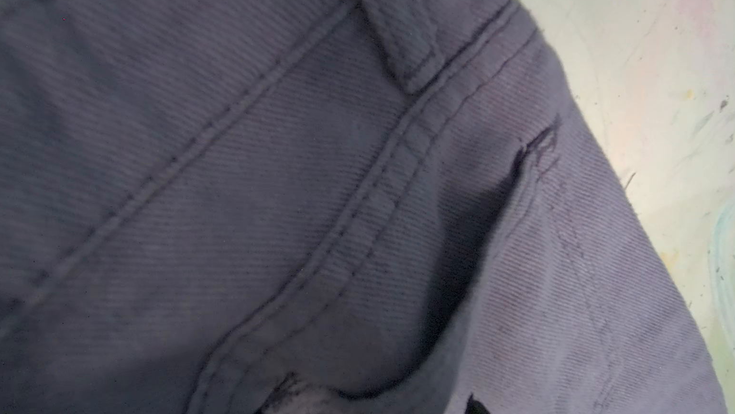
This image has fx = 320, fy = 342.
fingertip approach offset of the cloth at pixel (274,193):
0.01 m
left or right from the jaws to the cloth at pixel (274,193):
left
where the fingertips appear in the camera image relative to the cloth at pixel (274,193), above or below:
below
